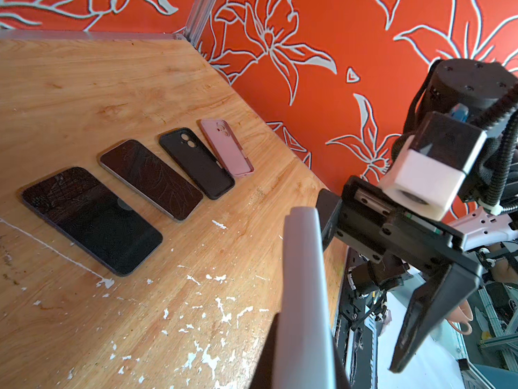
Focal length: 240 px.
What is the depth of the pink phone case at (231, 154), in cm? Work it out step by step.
Real span: about 15.0 cm
Edge pixels: (210, 119), (243, 175)
Span in the image = sqrt((243 - 210)^2 + (175 - 119)^2) = 65 px
Depth = focal length * real span / span in the image = 240 * 15.0 / 65 = 55.4 cm
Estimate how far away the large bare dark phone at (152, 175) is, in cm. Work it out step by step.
Real span: about 6.6 cm
Edge pixels: (139, 193), (163, 161)
Span in the image = sqrt((163 - 139)^2 + (193 - 161)^2) = 40 px
Depth = focal length * real span / span in the image = 240 * 6.6 / 40 = 39.6 cm
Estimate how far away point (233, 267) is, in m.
0.400
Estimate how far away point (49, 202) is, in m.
0.281
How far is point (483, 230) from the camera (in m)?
0.416
